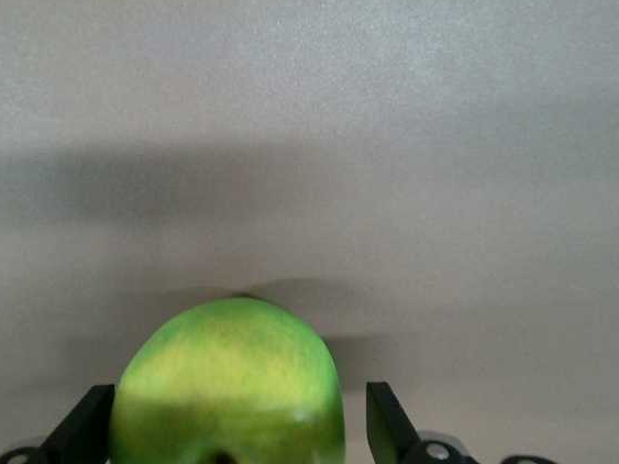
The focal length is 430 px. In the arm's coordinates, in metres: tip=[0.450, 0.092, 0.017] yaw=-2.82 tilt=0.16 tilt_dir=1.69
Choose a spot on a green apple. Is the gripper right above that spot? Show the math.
Green apple: at (227, 411)
Spot straight below the gripper: (241, 391)
Gap right in the picture ~ 0.001 m
Gap up in the picture ~ 0.025 m (measured parallel to the ground, though from here the point appears below the landing spot)
Picture right, in the arm's axes = (cos(yaw), sin(yaw)) = (cos(-2.82), sin(-2.82)) = (-0.949, -0.316)
Picture up, in the arm's axes = (-sin(yaw), cos(yaw)) = (0.316, -0.949)
Move = gap right * picture right + gap up * picture up = 0.001 * (-0.949, -0.316) + 0.025 * (0.316, -0.949) = (0.007, -0.024) m
New position = tip + move = (0.450, 0.092) + (0.007, -0.024) = (0.457, 0.068) m
Length of the move = sqrt(0.007**2 + (-0.024)**2) = 0.025 m
Lined up (within 0.02 m)? 0.025 >= 0.02, so no
